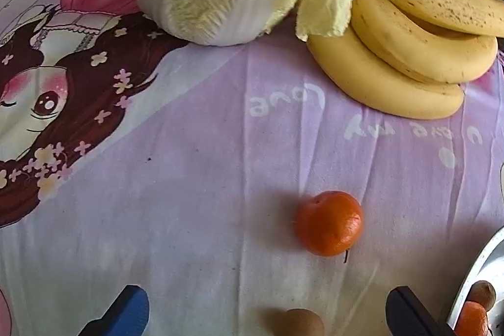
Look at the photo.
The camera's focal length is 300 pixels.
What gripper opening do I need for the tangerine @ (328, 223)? About 3.6 cm across.
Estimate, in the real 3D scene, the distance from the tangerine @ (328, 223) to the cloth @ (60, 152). ~16.4 cm
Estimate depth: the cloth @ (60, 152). Depth: 15.3 cm.
